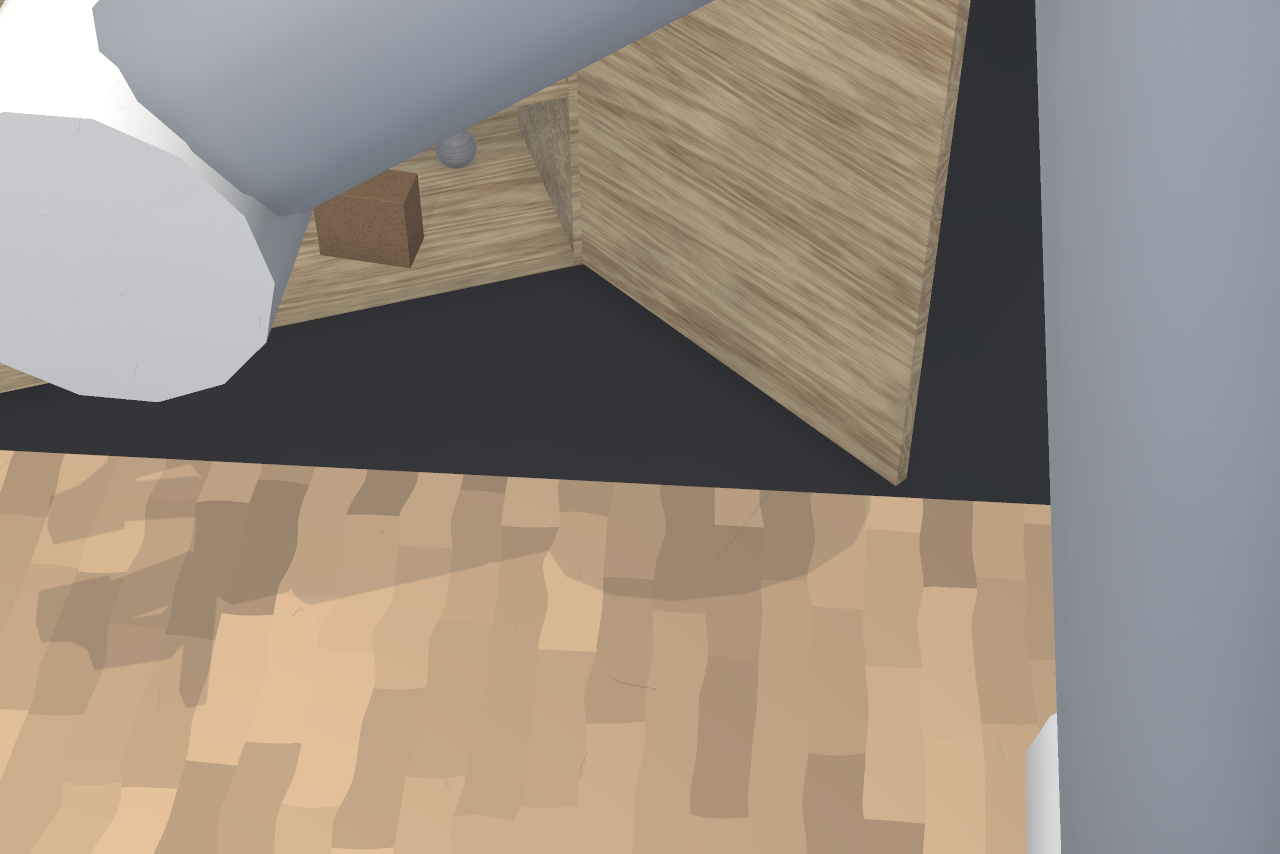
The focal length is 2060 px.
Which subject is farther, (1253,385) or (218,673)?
(218,673)

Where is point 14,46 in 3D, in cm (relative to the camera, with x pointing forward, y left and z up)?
(46.9, 14.3, 8.7)

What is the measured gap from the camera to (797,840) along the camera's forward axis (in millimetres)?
775

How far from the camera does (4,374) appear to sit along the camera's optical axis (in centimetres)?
188.1

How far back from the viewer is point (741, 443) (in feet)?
6.07

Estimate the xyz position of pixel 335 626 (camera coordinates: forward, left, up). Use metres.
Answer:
(0.846, 0.125, -0.082)

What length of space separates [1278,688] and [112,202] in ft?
0.93

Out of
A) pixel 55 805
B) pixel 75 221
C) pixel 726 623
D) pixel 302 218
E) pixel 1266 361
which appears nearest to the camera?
pixel 1266 361

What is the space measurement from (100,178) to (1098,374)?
221 millimetres

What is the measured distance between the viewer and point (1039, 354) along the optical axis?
75.99 inches

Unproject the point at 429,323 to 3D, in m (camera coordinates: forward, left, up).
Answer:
(1.962, 0.201, 0.099)

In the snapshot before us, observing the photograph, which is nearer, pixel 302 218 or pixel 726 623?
pixel 302 218

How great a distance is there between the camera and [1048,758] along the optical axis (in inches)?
23.72

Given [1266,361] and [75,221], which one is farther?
[75,221]

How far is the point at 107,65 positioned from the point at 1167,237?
9.24 inches

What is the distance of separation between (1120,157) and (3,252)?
25.8cm

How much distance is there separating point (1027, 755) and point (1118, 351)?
250 millimetres

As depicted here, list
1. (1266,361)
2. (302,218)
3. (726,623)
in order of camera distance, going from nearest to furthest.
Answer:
(1266,361), (302,218), (726,623)

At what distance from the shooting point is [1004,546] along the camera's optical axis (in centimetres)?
87.5

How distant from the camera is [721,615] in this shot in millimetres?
850

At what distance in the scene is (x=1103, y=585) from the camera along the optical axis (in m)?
0.46

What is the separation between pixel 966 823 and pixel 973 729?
0.04 m

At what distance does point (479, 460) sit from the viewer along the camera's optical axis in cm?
183.8
